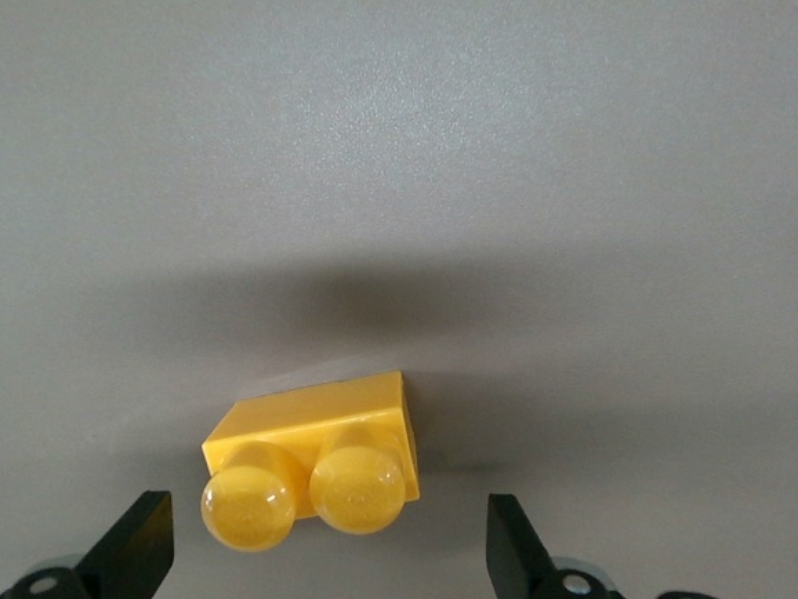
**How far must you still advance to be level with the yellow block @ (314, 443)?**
0.6 cm

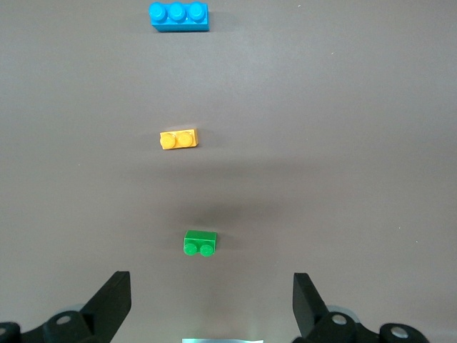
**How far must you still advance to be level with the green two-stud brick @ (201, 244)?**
37.9 cm

